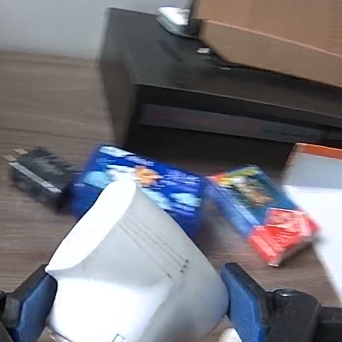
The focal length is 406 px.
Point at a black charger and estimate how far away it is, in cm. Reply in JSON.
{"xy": [38, 175], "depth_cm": 28.4}
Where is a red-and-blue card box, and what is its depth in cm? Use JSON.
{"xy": [264, 219], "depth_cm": 30.8}
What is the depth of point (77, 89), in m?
0.431
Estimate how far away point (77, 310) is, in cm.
11.3
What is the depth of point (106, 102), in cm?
42.2
